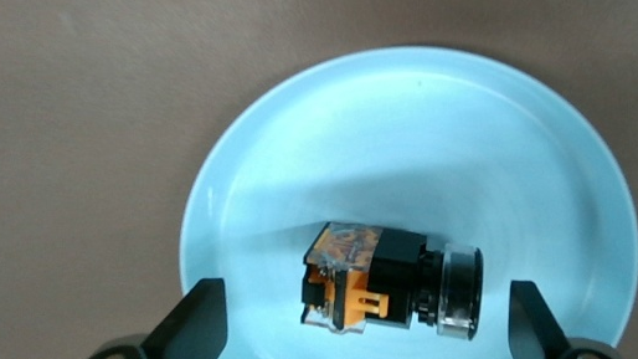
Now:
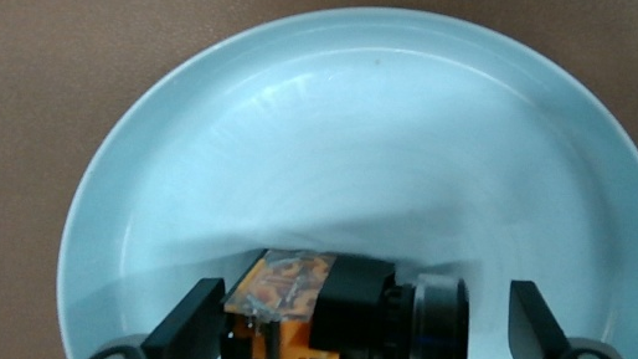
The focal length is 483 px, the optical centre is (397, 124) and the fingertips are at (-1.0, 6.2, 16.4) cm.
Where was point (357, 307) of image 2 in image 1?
[401, 264]
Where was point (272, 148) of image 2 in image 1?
[336, 145]
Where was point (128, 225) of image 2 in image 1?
[227, 202]
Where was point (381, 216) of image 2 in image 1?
[417, 199]
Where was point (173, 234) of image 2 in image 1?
[259, 208]
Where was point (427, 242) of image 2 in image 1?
[451, 219]
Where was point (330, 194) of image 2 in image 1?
[379, 181]
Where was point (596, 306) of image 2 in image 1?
[582, 271]
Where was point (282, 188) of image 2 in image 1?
[342, 175]
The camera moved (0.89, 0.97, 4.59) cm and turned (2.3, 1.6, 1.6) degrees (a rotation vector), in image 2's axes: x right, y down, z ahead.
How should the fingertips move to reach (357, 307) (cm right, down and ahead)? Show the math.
Match in image 1: (401, 264)
Lens distortion: small
Corrected for the turn = (401, 264) rotated by (-2.3, -1.6, -1.6) degrees = (392, 285)
Shift in x = 392 - 357 = 35 px
Pixels from centre = 392 - 397 = -5 px
Depth = (focal length * move right - pixels from centre * move ahead) / shift = (483 * 0.89 - (-5) * 4.59) / 35 = (429.87 - (-22.95)) / 35 = 452.82 / 35 = 12.9 cm
Right of the camera = (x - centre x) * depth / focal length = (357 - 397) * 12.9 / 483 = -1.1 cm
Down from the camera = (y - centre y) * depth / focal length = (307 - 124) * 12.9 / 483 = 4.9 cm
From the fingertips = (right, down, depth) - fingertips = (-1.1, 4.9, 12.9) - (-1.0, 6.2, 16.4) = (-0.1, -1.3, -3.5) cm
Between the fingers? maybe
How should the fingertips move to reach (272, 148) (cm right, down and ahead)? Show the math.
Match in image 1: (336, 145)
Lens distortion: small
Corrected for the turn = (336, 145) rotated by (-2.3, -1.6, -1.6) degrees = (323, 166)
Shift in x = 323 - 272 = 51 px
Pixels from centre = 323 - 397 = -74 px
Depth = (focal length * move right - pixels from centre * move ahead) / shift = (483 * 0.89 - (-74) * 4.59) / 51 = (429.87 - (-339.66)) / 51 = 769.53 / 51 = 15.1 cm
Right of the camera = (x - centre x) * depth / focal length = (272 - 397) * 15.1 / 483 = -3.9 cm
Down from the camera = (y - centre y) * depth / focal length = (148 - 124) * 15.1 / 483 = 0.8 cm
From the fingertips = (right, down, depth) - fingertips = (-3.9, 0.8, 15.1) - (-1.0, 6.2, 16.4) = (-2.9, -5.4, -1.3) cm
Between the fingers? no
